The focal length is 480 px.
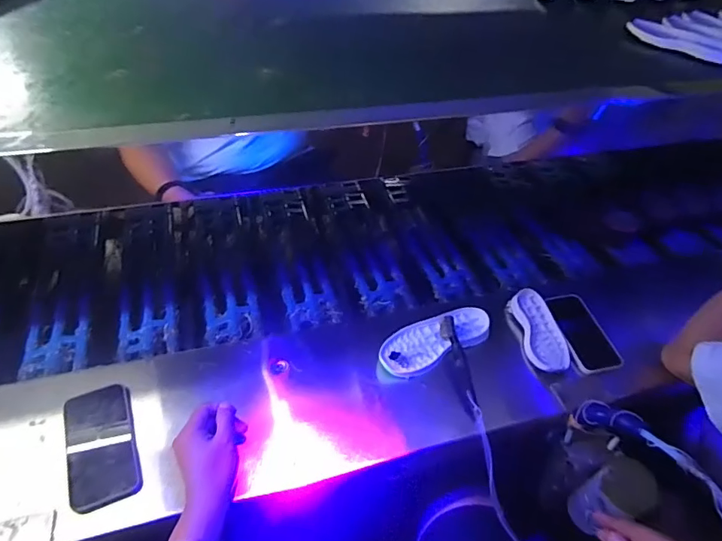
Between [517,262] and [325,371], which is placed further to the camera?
[517,262]

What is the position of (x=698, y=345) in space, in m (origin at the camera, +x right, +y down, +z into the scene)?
(0.502, 0.111, 0.710)

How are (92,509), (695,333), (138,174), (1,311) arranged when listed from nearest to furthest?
(92,509) < (695,333) < (1,311) < (138,174)

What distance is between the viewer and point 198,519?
1.755ft

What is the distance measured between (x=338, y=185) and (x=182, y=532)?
823 millimetres

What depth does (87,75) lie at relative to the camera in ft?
2.279

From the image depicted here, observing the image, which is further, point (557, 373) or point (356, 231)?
point (356, 231)

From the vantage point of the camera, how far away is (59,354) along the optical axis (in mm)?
798

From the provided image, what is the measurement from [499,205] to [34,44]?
1.058m

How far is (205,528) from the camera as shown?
53.0 cm

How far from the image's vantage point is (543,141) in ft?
3.563

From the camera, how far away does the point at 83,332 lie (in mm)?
836

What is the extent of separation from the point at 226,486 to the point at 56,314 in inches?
20.56

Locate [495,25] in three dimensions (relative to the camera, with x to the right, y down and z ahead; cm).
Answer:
(29.2, -52.9, 103.3)

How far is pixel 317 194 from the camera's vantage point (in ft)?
3.736

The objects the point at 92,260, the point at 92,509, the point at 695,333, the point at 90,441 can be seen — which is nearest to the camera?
the point at 92,509

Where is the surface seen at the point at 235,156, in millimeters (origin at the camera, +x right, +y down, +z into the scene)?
(-300, -271, 1137)

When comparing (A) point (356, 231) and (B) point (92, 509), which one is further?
(A) point (356, 231)

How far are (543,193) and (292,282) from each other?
0.830 m

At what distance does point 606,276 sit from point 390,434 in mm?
635

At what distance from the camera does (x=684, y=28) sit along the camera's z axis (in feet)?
3.059

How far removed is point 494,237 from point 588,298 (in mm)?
262

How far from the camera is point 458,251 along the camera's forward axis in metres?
1.050
